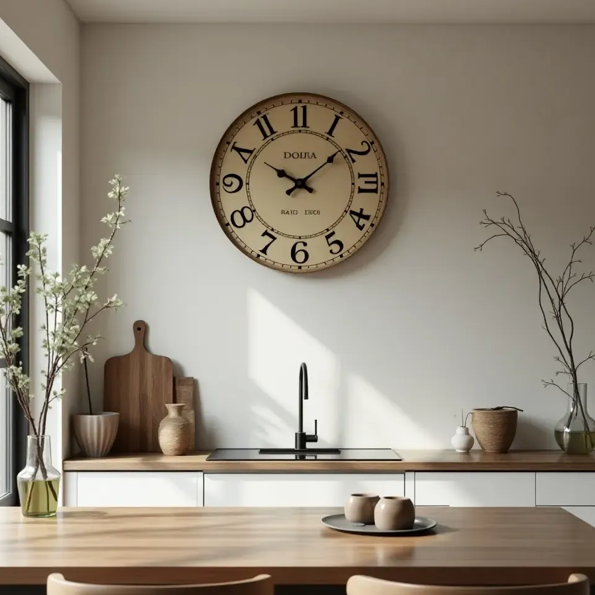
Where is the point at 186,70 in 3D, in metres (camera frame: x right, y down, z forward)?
(-0.53, -1.09, 3.88)

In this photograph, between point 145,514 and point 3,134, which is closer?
point 145,514

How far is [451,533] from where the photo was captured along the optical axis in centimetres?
202

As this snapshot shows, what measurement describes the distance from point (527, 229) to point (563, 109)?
23.7 inches

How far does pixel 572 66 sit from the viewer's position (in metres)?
3.87

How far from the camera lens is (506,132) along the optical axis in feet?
12.7

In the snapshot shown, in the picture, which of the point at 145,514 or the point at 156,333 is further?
the point at 156,333

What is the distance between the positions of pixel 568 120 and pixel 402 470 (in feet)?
6.08

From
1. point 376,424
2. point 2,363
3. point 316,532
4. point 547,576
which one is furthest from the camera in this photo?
point 376,424

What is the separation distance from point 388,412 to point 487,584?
207 centimetres

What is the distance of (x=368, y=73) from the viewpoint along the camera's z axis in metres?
3.88

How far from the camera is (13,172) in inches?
134

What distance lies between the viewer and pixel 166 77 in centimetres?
388

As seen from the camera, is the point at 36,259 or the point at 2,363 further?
the point at 2,363

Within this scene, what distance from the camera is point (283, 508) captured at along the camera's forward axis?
233 cm

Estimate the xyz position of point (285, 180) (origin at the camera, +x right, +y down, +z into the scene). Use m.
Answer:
(-0.06, -0.56, 3.83)

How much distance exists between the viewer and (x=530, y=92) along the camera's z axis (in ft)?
12.7

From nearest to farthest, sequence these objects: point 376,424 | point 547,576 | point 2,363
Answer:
point 547,576
point 2,363
point 376,424

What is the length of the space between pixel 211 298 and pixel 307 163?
788 mm

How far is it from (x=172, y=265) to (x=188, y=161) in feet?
1.66

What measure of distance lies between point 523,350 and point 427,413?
0.55m

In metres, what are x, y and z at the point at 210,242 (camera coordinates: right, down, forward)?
(-0.42, -0.26, 3.85)

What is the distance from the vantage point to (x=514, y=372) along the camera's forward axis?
12.5ft
